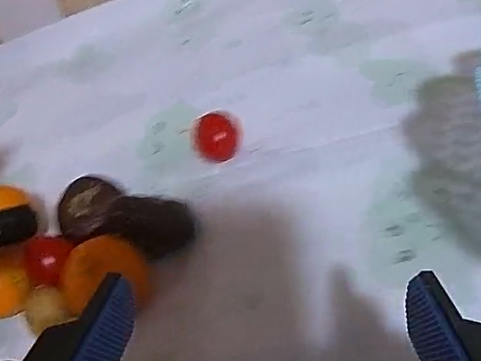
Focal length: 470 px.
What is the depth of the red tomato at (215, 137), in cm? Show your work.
Real size ~ 2.6 cm
Endpoints: (212, 161), (219, 113)
Size in pixels = sqrt((219 - 212)**2 + (161 - 113)**2) = 49 px
Distance = focal length * real size / size in pixels = 470 * 2.6 / 49 = 24.9 cm
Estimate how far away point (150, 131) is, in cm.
30.5
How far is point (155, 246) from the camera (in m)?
0.204
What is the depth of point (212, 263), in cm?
20.9
